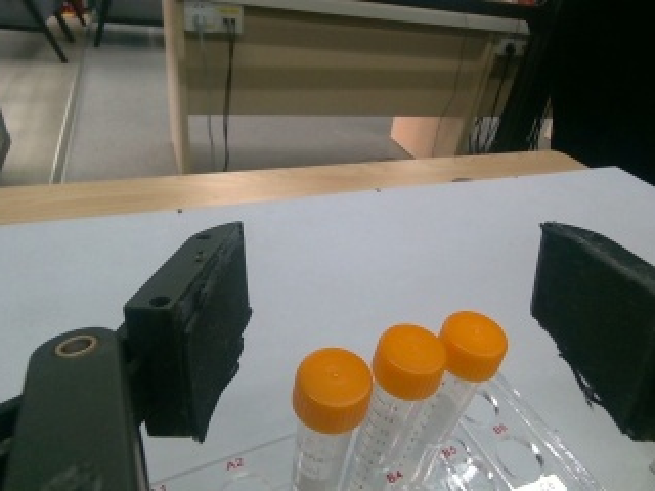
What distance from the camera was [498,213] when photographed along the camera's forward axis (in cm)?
46.3

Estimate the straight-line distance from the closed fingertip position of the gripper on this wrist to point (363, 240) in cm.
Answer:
28.0

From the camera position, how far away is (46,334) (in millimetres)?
267

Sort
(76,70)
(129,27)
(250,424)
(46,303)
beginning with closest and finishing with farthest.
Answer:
(250,424)
(46,303)
(76,70)
(129,27)

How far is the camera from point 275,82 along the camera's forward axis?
1.54 metres

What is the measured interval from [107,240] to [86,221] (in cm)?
3.3

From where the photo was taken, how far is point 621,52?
1198 millimetres

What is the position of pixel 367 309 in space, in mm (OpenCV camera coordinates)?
(29, 46, 318)

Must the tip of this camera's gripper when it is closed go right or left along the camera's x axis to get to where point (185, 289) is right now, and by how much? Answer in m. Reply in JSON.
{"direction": "left", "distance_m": 0.037}

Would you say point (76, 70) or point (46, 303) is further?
point (76, 70)

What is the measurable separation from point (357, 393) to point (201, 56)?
151.1 centimetres

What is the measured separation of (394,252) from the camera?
0.38 meters

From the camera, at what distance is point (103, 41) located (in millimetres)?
3492

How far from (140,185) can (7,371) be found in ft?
0.81

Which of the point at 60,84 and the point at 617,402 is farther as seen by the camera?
the point at 60,84

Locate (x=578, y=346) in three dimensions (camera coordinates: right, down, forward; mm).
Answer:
(51, 21, 88)

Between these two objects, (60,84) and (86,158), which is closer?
(86,158)

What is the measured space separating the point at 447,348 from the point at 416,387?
18mm

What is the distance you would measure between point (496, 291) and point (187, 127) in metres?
1.45

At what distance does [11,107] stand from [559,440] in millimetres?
2744

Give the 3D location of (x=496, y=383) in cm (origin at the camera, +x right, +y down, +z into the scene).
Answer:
(7.2, 5.9, 18.5)

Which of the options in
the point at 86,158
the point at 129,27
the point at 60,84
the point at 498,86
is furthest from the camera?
the point at 129,27

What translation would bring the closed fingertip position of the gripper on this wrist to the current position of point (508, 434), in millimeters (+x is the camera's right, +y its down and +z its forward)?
(55, 71, 56)

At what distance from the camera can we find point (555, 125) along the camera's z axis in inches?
57.94

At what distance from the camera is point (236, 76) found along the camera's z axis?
58.62 inches

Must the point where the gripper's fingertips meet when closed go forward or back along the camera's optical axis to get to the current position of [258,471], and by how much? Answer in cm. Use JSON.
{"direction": "forward", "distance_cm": 10.2}

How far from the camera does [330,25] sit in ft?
4.86
